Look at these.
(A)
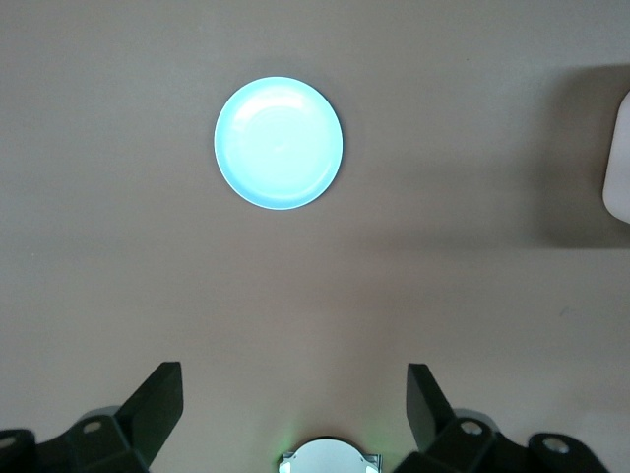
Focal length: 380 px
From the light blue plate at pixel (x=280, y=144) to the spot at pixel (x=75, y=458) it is 50.2 centimetres.
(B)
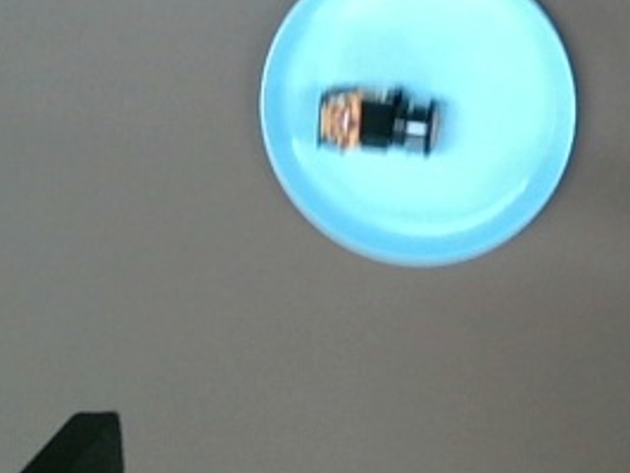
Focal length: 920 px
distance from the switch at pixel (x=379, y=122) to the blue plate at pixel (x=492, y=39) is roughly 8.2 centimetres
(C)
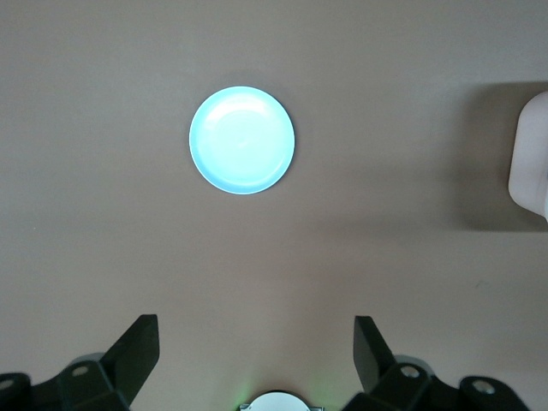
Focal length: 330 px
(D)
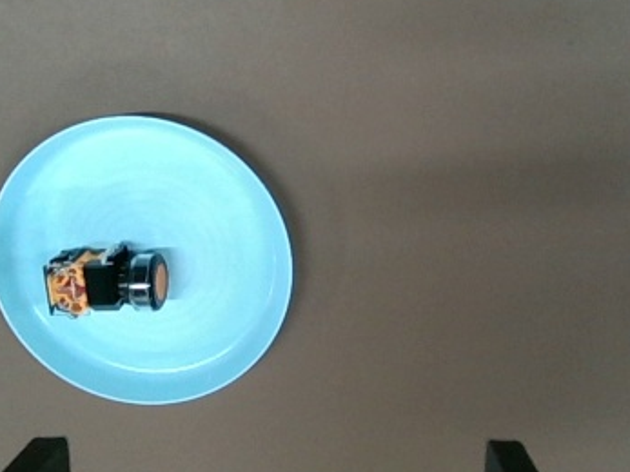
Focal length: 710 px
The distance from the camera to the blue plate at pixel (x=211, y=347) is 45.5 centimetres.
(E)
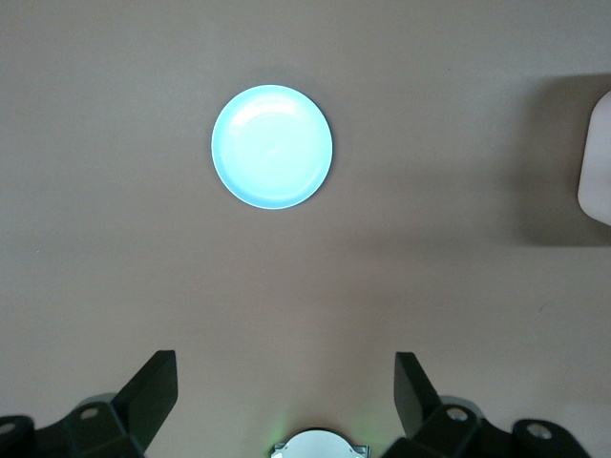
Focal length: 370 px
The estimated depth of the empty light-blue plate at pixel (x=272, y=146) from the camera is 57.2 centimetres.
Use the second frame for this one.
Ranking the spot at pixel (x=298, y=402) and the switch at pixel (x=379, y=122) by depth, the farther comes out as the spot at pixel (x=298, y=402).
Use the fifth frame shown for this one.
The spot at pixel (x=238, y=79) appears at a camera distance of 55.6 centimetres.
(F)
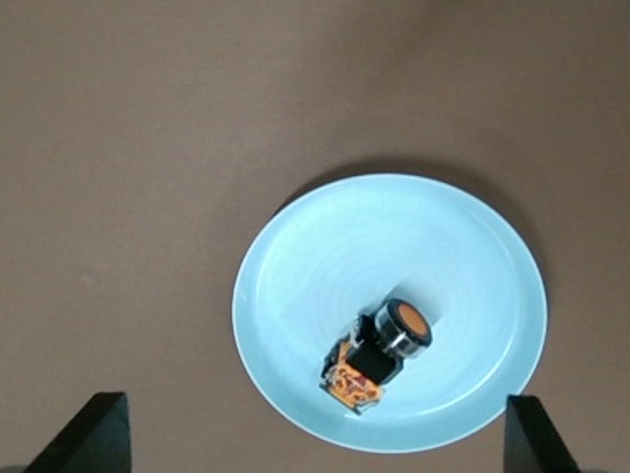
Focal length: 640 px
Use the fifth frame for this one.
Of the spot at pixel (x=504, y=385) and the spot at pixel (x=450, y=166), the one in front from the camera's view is the spot at pixel (x=450, y=166).
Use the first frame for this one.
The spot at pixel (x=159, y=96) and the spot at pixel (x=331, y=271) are 36.7 centimetres apart.
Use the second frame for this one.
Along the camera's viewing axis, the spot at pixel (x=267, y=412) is 63.7 centimetres out.
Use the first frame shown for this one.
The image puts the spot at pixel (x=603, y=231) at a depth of 56.8 centimetres.
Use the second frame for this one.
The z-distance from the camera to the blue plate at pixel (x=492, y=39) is 51.8 centimetres.
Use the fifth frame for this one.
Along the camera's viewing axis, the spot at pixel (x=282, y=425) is 71.8 centimetres out.
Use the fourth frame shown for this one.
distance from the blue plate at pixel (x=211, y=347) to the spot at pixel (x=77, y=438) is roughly 12.2 centimetres
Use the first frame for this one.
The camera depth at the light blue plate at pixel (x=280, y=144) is 55.6 centimetres.
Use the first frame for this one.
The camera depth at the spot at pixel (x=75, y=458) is 9.3 centimetres.
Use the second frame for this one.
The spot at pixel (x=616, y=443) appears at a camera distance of 58.5 centimetres.
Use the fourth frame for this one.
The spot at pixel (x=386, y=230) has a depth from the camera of 43.4 centimetres.
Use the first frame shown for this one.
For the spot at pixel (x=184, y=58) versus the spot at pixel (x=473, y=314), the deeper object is the spot at pixel (x=473, y=314).
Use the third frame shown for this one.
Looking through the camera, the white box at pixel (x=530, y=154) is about 50.6 centimetres away.
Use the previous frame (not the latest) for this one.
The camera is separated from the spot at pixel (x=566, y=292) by 60.9 centimetres.
